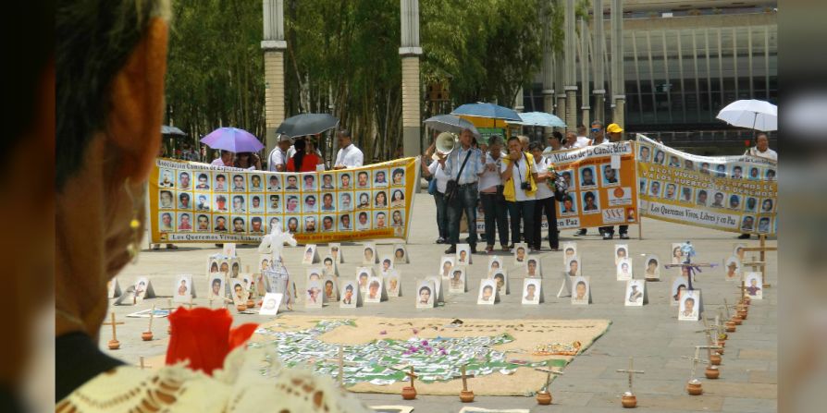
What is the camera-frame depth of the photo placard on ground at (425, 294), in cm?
916.8
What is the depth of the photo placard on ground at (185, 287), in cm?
887.5
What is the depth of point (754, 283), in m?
8.891
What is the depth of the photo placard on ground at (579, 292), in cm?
935.9
